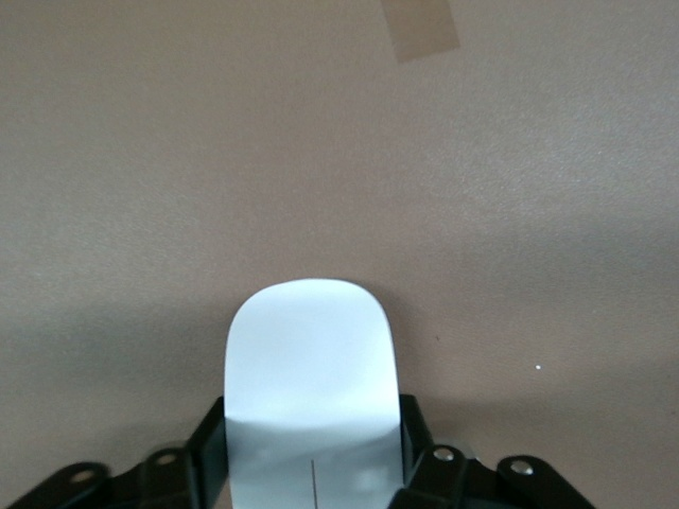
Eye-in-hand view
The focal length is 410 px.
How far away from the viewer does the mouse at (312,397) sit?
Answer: Around 135 millimetres.
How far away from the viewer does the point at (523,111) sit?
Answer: Around 143 millimetres.
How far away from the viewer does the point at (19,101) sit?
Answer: Around 151 millimetres.
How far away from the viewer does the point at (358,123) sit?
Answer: Around 146 millimetres.
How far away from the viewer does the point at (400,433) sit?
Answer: Around 134 millimetres.
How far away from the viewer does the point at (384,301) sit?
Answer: Around 147 millimetres.
